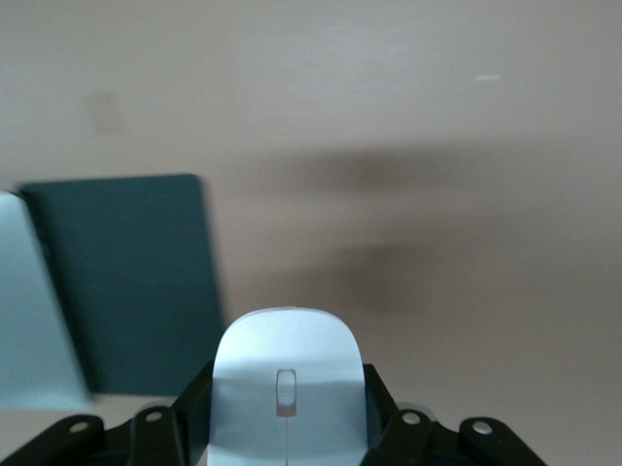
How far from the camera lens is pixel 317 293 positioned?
1.001 ft

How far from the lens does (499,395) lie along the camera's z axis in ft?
1.033

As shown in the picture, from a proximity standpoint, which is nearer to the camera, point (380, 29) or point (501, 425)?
point (501, 425)

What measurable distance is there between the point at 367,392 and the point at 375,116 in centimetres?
18.7

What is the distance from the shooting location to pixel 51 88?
278 mm

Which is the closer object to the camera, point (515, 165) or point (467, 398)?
point (515, 165)

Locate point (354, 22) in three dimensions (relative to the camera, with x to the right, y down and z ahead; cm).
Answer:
(2.6, -13.8, 24.0)

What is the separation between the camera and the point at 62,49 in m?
0.267

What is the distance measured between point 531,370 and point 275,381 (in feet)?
0.859

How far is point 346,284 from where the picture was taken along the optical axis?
0.300 m

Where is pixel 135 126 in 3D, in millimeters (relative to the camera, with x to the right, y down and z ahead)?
(-133, -83, 279)

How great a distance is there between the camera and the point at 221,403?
13.4 centimetres

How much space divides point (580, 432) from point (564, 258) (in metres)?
0.162

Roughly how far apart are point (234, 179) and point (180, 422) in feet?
0.644

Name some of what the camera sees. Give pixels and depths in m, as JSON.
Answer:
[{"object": "white mouse", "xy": [288, 388], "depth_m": 0.133}]

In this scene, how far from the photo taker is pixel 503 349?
30.1cm

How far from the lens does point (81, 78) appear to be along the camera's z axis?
272 mm

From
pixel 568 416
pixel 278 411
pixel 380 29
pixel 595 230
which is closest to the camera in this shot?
pixel 278 411
